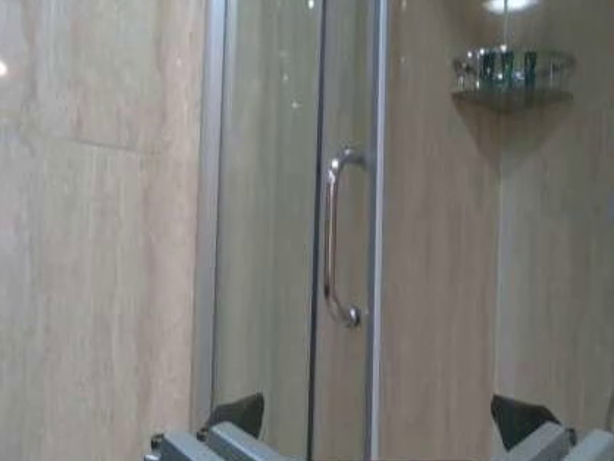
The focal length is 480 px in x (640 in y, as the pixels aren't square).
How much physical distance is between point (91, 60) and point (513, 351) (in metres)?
1.096

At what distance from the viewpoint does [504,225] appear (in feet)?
4.237

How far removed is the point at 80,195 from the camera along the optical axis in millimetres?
809

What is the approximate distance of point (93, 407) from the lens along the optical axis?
2.659 ft

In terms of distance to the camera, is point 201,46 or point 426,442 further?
point 426,442

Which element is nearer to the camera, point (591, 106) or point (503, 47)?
point (591, 106)

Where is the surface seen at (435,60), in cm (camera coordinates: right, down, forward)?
(32.7, -32.4, 119.8)

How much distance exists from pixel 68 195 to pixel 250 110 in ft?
1.084

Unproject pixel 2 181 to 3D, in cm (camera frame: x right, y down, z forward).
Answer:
(-45.6, -5.4, 76.0)

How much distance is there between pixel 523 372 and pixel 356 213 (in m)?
0.879

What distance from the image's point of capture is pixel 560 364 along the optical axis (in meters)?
1.104

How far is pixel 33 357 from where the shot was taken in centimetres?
77.3

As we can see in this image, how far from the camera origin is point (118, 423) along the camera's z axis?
826 mm

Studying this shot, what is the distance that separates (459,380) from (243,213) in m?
0.687

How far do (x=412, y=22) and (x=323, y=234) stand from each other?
2.461 feet

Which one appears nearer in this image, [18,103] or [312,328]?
[312,328]

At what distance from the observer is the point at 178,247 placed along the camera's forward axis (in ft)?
2.886

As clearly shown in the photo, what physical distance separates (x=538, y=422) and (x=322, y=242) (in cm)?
40.2

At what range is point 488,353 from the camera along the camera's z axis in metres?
1.279

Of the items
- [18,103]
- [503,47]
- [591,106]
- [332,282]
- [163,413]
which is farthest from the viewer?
[503,47]

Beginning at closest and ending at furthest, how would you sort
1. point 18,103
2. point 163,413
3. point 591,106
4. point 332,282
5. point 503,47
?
point 332,282
point 18,103
point 163,413
point 591,106
point 503,47

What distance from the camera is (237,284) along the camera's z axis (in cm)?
90.9

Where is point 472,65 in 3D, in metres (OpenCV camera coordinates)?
(0.437, -0.329, 1.234)
